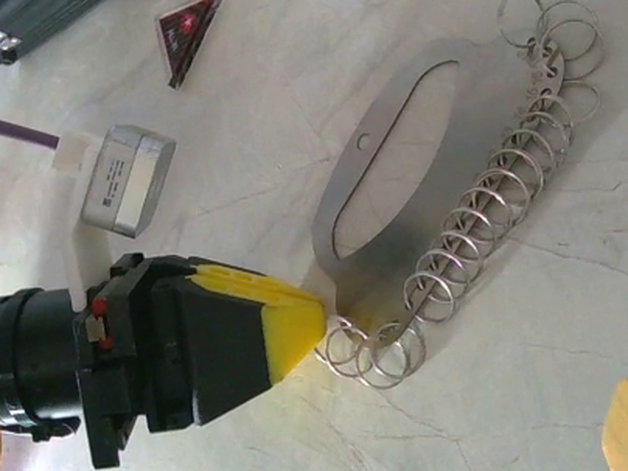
How far into the scene is the point at (x=78, y=122), counting from the camera? Tell me briefly.
Roughly 50.5 centimeters.

What depth does the camera see the point at (x=465, y=215) at? Tell me briefly.
Roughly 25.4 centimeters.

Looking at this photo, is the point at (x=481, y=376) or the point at (x=247, y=209) farther from where the picture was taken? Answer in a sentence.
The point at (x=247, y=209) is more distant.

